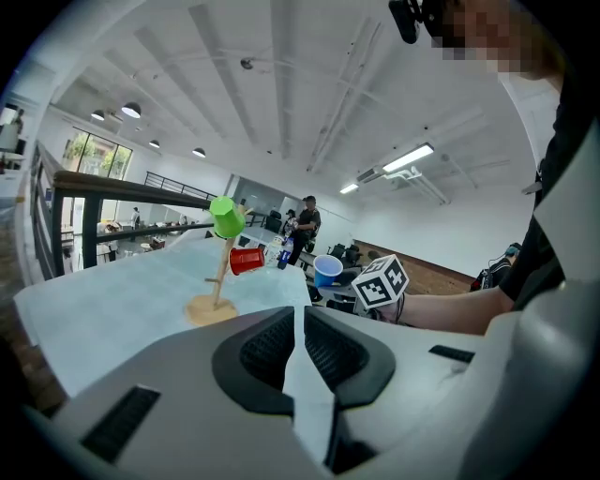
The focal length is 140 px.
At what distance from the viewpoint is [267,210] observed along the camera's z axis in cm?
622.9

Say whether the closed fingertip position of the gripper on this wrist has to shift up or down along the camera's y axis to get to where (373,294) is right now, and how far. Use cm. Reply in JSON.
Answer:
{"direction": "down", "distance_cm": 6.6}

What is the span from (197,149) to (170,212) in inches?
116.20

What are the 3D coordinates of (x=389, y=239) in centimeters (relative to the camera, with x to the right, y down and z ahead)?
(283.1, 9.0, 396.5)

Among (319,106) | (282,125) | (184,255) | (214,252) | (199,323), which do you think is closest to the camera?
(199,323)

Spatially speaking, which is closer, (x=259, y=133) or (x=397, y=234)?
(x=397, y=234)

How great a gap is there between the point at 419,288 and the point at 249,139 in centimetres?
721.9

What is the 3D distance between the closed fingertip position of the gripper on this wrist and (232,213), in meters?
0.232

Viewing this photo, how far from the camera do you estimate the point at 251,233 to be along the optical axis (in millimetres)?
2087

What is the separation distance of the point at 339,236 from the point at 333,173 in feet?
8.870

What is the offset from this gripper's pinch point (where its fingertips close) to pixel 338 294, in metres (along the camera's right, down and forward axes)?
(0.099, 0.100, 0.241)

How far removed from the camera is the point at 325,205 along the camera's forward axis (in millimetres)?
6012

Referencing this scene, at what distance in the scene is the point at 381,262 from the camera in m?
0.275

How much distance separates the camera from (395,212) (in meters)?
4.020

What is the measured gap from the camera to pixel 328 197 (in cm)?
597.3

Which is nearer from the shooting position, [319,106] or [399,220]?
[319,106]

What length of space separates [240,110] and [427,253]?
20.776 ft

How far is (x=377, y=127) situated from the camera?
229.2 centimetres

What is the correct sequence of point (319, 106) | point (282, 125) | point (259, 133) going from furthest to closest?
point (259, 133), point (282, 125), point (319, 106)

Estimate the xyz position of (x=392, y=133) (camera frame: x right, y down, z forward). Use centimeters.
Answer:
(192.1, -210.5, 220.6)

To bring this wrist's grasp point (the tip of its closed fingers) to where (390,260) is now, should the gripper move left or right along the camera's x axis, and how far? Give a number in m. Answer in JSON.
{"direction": "right", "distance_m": 0.176}

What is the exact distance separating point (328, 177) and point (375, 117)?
12.448ft

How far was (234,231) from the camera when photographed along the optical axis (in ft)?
0.985

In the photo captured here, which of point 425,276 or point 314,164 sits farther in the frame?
point 314,164

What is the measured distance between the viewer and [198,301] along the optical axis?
37.5cm

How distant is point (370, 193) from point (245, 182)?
17.642 ft

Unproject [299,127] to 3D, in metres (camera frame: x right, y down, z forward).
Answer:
(0.044, -3.121, 3.460)
